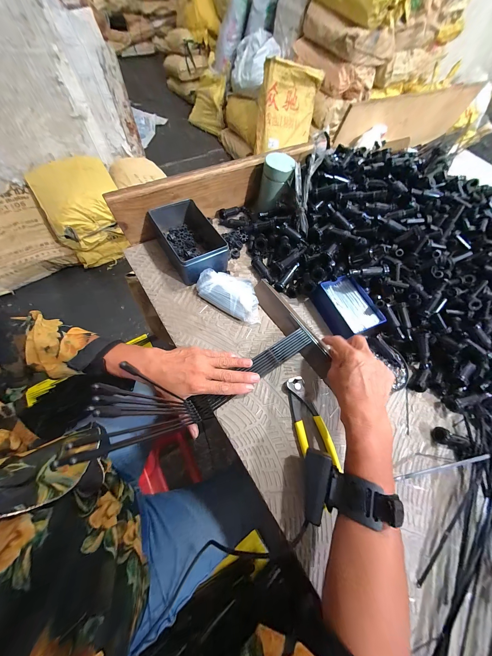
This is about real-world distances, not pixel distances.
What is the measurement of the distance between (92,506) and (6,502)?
132 mm

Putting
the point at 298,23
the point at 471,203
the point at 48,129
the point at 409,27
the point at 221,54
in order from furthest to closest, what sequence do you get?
the point at 221,54, the point at 298,23, the point at 409,27, the point at 48,129, the point at 471,203

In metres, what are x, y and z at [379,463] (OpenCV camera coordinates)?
(0.140, 0.142, 0.219)

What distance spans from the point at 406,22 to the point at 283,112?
31.89 inches

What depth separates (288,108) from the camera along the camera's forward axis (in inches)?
55.96

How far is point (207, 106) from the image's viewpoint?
1940 millimetres

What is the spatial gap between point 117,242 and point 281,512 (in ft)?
4.947

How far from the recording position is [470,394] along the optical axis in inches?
13.57

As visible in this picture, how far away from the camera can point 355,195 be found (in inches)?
16.12

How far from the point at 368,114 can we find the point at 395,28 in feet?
5.209

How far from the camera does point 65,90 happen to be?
110.1 cm

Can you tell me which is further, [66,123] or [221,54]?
[221,54]

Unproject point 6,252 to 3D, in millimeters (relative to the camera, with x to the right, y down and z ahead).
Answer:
(-1279, -406, 1116)

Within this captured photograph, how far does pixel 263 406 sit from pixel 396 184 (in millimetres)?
468

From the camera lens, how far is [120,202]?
35.4 cm

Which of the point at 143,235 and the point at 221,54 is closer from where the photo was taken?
the point at 143,235

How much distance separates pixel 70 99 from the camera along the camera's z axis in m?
1.142

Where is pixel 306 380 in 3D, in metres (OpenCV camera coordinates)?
(0.101, 0.087, 0.347)

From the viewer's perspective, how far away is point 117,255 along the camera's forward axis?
4.347ft

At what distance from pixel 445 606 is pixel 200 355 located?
0.430 meters

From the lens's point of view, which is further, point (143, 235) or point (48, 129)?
point (48, 129)

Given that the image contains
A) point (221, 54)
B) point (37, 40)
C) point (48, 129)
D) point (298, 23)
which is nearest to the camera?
point (37, 40)

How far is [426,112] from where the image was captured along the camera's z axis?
0.609 metres
